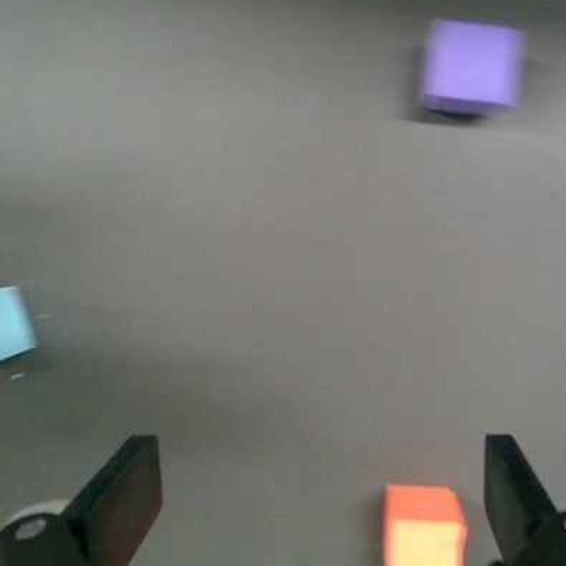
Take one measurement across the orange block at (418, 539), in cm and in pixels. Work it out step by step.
Real size: about 7.2 cm
Opposite edges: (383, 538), (466, 541)
Size in the image = sqrt((466 - 383)^2 + (541 - 538)^2) = 83 px
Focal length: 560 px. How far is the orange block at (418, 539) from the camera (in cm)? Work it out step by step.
Distance = focal length * real size / size in the image = 560 * 7.2 / 83 = 48.6 cm
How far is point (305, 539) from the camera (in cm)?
53.8
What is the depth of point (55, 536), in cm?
10.7
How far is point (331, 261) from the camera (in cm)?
51.3
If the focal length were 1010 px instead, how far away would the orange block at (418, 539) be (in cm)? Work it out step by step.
Distance = focal length * real size / size in the image = 1010 * 7.2 / 83 = 87.6 cm
